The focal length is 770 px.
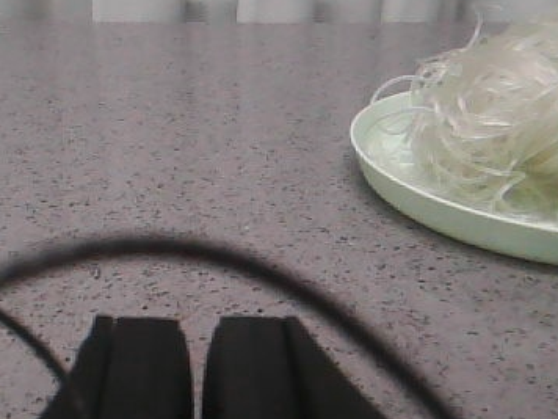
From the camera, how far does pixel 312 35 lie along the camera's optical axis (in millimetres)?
663

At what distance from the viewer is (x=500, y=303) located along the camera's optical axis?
0.953ft

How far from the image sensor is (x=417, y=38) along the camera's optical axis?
2.172ft

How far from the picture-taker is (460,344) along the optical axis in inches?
10.43

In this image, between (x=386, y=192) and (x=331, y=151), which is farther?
(x=331, y=151)

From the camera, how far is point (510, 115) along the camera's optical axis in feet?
1.09

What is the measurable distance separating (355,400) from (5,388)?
0.17m

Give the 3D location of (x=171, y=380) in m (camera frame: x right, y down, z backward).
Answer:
(-0.014, 0.022, -0.098)

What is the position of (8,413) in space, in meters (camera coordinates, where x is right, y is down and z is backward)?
(-0.079, 0.060, -0.220)

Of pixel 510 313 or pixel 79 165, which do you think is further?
pixel 79 165

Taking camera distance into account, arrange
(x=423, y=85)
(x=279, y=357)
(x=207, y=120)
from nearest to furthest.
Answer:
(x=279, y=357)
(x=423, y=85)
(x=207, y=120)

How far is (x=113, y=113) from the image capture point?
0.46 metres

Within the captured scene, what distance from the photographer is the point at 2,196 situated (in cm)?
35.0

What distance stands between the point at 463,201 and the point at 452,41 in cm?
34.3

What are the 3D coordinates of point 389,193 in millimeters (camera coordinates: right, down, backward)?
(48, -7, -346)

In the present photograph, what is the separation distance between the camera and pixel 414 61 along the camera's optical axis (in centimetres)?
59.3

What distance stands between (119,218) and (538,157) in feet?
0.59

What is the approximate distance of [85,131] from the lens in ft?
1.42

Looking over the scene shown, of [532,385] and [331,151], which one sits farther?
[331,151]

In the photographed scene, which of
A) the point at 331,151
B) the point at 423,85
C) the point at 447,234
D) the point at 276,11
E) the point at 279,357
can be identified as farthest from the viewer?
the point at 276,11

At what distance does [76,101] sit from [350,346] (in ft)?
0.97

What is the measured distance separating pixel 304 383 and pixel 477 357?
0.574 ft

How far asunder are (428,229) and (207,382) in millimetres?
243
